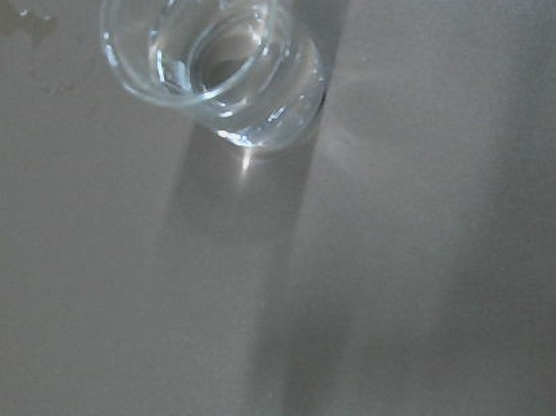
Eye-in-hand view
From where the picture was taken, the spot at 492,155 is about 0.193 m away.
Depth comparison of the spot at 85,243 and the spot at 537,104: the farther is the spot at 85,243.
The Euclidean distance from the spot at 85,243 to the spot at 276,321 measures 0.079 m.
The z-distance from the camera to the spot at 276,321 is 0.208 m.
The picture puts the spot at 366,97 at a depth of 0.208 m.
